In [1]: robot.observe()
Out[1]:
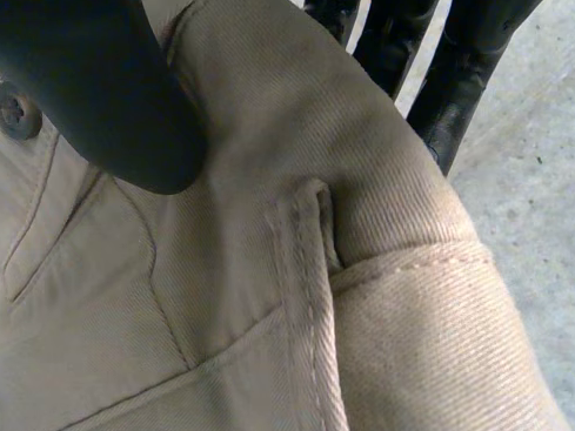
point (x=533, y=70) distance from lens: 637 mm
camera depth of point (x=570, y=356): 587 mm
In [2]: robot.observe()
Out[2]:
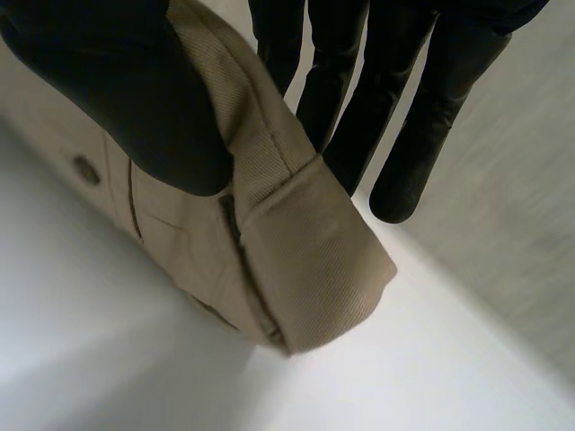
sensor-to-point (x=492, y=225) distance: 603 mm
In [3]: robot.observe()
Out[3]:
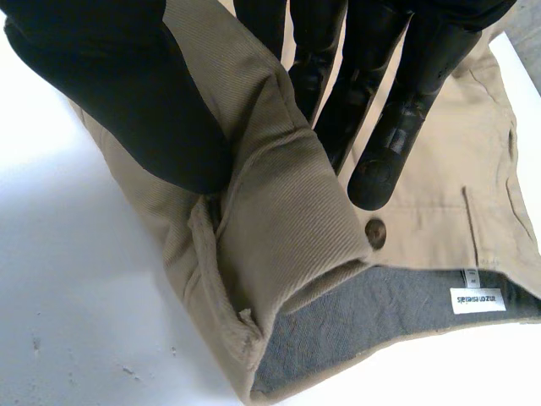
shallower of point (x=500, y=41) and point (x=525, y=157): point (x=525, y=157)
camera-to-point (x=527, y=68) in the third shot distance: 606 mm
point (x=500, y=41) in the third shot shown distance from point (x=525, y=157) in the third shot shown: 251 mm
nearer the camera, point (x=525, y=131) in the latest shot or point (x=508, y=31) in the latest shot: point (x=525, y=131) in the latest shot
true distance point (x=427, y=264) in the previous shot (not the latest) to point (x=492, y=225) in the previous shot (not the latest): 126 mm
